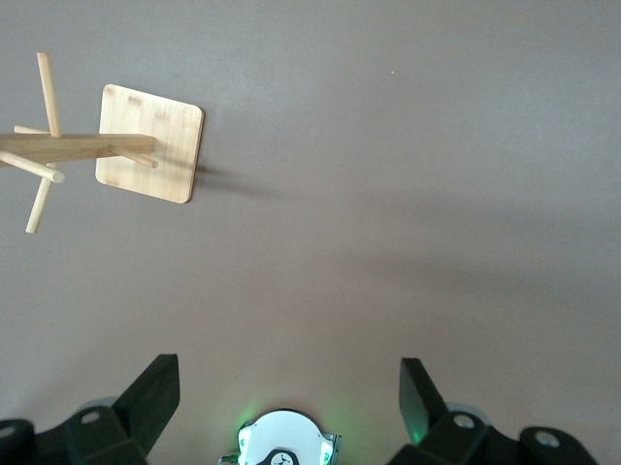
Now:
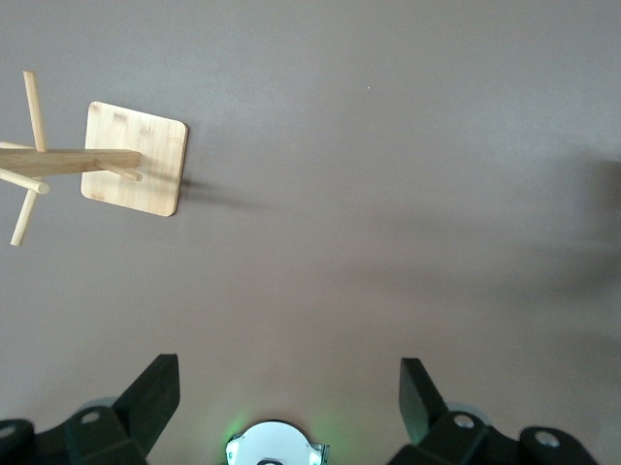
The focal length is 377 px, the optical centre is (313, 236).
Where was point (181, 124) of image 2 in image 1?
[197, 109]
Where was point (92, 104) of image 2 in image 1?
[107, 86]
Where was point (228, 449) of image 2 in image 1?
[240, 436]
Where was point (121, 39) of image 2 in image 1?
[136, 18]
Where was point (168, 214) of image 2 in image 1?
[183, 201]
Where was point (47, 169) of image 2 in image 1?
[61, 154]
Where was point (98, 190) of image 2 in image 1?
[112, 175]
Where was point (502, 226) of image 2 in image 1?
[527, 220]
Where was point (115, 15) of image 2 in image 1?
out of view
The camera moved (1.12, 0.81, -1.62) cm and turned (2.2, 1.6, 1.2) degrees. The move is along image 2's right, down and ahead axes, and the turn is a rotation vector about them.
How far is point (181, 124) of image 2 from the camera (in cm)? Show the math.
In image 1: (197, 109)
Lens distortion: small
Without the rotation = (197, 109) rotated by (-2.2, -1.6, -1.2) degrees = (184, 126)
Parallax in x = 184 − 181 = 3 px, too small to triangulate
Depth ≈ 60.8 cm
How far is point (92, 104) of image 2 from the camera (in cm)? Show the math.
In image 1: (107, 86)
Lens distortion: small
Without the rotation = (107, 86) rotated by (-2.2, -1.6, -1.2) degrees = (93, 105)
Parallax in x = 93 − 92 = 1 px, too small to triangulate
Depth ≈ 60.5 cm
